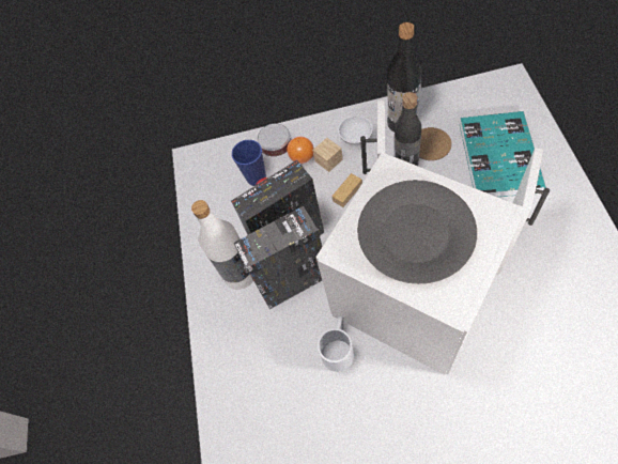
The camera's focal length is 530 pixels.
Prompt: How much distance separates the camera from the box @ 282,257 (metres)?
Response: Around 0.99 m.

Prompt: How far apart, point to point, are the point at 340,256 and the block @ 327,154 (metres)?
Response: Close to 0.45 m.

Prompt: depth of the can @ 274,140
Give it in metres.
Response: It's roughly 1.33 m from the lens.

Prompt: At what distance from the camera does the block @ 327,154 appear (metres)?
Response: Its depth is about 1.27 m.

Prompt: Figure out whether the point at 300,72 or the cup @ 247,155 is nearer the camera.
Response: Should be the cup @ 247,155.

